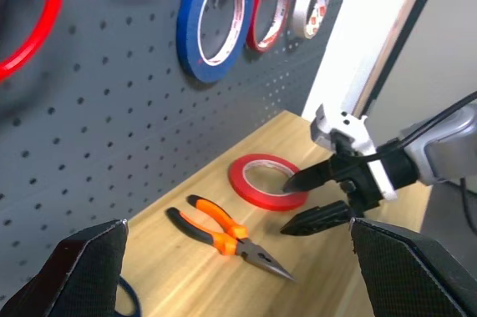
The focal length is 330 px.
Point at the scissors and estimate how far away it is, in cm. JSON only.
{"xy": [230, 242], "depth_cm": 35.3}
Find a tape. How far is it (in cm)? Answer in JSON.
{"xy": [273, 202], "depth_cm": 41.7}
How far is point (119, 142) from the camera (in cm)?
29.3
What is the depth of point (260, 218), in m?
0.403
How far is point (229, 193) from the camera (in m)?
0.428
